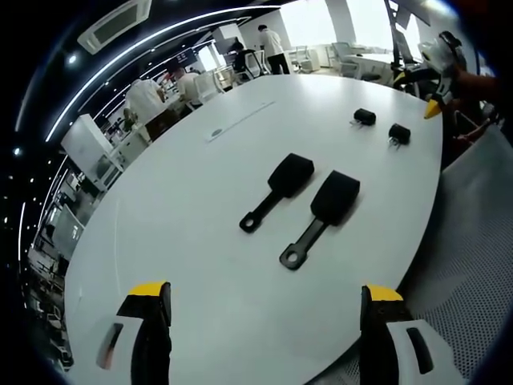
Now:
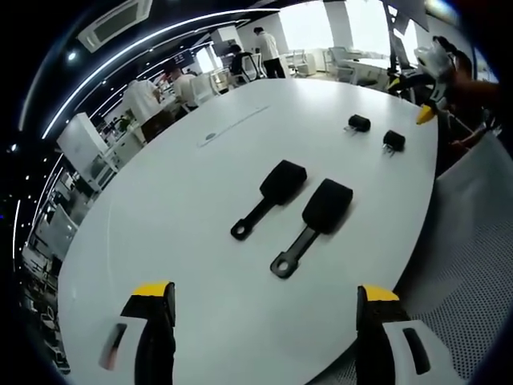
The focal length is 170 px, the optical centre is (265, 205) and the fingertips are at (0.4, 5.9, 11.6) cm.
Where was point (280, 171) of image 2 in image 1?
[288, 164]
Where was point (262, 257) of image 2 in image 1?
[271, 248]
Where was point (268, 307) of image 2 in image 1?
[276, 300]
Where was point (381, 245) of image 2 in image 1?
[387, 238]
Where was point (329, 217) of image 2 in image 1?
[337, 209]
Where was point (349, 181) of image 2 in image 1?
[356, 173]
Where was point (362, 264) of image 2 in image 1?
[369, 257]
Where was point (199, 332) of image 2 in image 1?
[204, 328]
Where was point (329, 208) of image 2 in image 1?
[337, 200]
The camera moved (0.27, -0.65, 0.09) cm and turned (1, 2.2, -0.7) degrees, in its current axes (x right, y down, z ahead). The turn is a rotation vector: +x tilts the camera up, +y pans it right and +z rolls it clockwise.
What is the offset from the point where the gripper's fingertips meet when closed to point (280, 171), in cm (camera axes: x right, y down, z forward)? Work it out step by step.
Match in image 1: (288, 164)
Lens distortion: small
With the camera's turn undone = (288, 164) rotated by (-1, -2.2, 0.7) degrees = (282, 168)
Parallax in y = 168 - 171 = -3 px, too small to triangulate
Depth by eye ≈ 28.5 cm
Right of the camera = (x - centre x) * depth / focal length = (280 - 265) * 28.5 / 170 = 2.5 cm
Down from the camera = (y - centre y) * depth / focal length = (171 - 205) * 28.5 / 170 = -5.7 cm
Offset = (right, down, depth) - fingertips = (2.5, -5.7, 28.5) - (0.4, 5.9, 11.6) = (2.1, -11.6, 16.9) cm
Would closing now pinch that exact spot? no
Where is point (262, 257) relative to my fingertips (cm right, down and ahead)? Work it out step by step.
Match in image 1: (271, 248)
Lens distortion: small
With the camera's turn undone = (271, 248) rotated by (-1, -2.2, 0.7) degrees = (264, 251)
Parallax in y = 251 - 257 = -6 px, too small to triangulate
Depth by eye ≈ 23.4 cm
Right of the camera ≈ -0.4 cm
Down from the camera ≈ 7.4 cm
Offset = (right, down, depth) - fingertips = (-0.4, 7.4, 23.4) - (0.4, 5.9, 11.6) = (-0.8, 1.5, 11.8) cm
Would closing now pinch that exact spot? no
